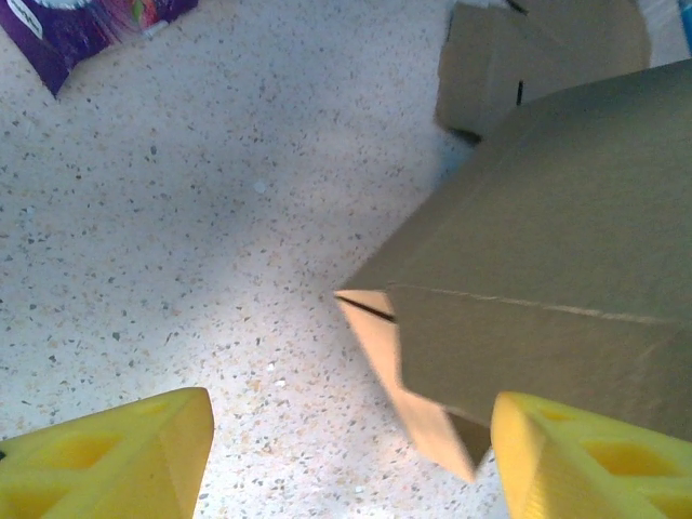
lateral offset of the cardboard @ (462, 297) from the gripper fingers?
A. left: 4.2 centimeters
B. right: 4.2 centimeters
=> B.
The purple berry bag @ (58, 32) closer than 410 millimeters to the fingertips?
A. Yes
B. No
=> A.
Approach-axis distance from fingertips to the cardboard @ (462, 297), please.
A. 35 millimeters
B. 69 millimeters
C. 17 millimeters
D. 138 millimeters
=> B.
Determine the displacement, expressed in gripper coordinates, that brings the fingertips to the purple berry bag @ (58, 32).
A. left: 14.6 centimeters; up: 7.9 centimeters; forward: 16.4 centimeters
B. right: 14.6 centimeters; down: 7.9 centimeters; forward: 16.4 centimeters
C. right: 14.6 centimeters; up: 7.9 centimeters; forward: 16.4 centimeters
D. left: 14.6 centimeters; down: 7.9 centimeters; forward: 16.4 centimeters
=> A.
